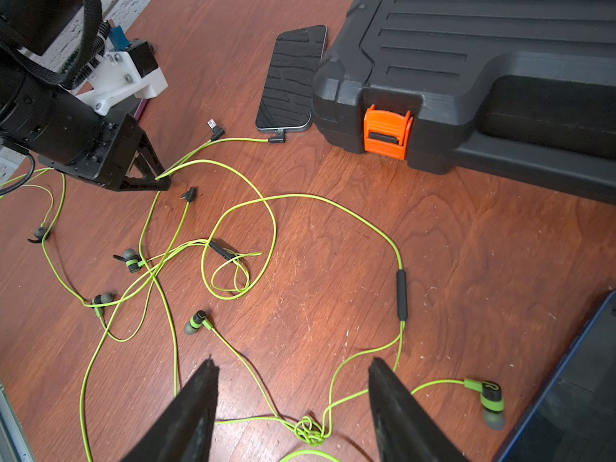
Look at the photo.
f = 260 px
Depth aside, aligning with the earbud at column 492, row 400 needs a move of 0.122 m to the right and 0.073 m down.
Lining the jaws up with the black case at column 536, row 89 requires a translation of 0.150 m to the right and 0.087 m up.
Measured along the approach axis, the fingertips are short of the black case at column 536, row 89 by 0.119 m.
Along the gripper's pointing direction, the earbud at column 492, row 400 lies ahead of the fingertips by 0.037 m.
